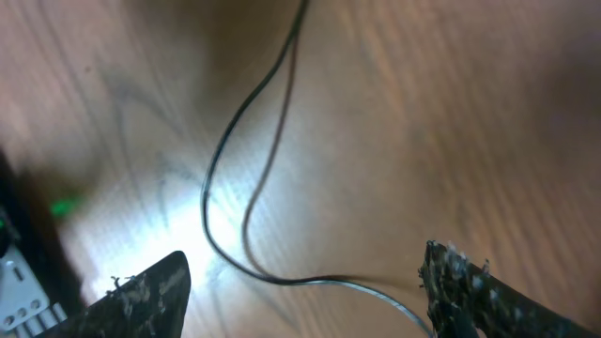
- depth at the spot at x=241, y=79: 0.284m
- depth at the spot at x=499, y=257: 0.269m
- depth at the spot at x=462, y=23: 0.254m
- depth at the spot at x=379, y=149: 0.274m
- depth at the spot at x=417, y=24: 0.258m
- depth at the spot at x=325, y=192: 0.285m
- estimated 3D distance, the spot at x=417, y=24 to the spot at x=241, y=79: 0.161m
